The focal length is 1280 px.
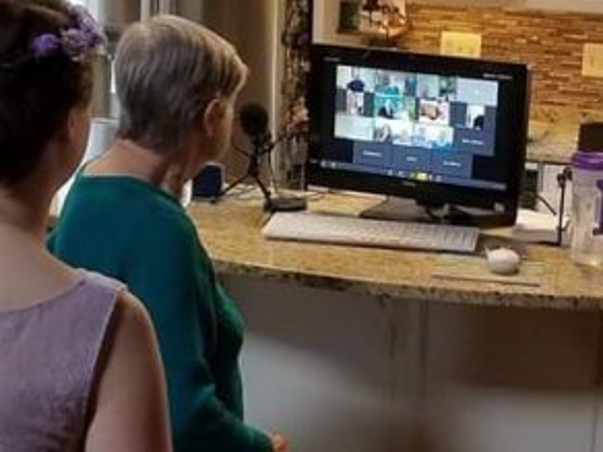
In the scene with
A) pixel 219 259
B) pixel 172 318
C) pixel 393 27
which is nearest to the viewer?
pixel 172 318

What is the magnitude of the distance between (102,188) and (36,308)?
0.53 m

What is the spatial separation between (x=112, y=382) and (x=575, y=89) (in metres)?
3.43

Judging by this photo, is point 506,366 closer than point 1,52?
No

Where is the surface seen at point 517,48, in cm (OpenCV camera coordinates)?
(76, -63, 444)

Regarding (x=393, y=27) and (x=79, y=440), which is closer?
(x=79, y=440)

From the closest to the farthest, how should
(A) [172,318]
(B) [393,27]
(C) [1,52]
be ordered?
(C) [1,52] → (A) [172,318] → (B) [393,27]

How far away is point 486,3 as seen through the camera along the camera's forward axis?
163 inches

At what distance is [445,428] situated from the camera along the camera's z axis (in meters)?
2.52

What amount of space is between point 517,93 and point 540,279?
17.0 inches

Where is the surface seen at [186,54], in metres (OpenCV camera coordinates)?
(-0.16, -0.24, 1.78)

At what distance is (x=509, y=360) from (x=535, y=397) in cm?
9

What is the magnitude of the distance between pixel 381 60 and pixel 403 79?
0.06 meters

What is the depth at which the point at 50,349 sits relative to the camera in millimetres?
1236

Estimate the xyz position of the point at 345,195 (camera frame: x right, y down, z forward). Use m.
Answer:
(0.10, -0.07, 2.83)

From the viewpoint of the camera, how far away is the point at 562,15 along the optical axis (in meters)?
4.38

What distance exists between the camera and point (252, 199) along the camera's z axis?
2.81 metres

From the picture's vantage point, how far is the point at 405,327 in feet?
8.18

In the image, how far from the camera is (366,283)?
7.30 ft

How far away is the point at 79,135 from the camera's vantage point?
4.34 feet

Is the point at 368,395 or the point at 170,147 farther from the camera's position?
the point at 368,395

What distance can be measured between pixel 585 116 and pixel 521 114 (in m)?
1.96

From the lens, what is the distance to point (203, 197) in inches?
109
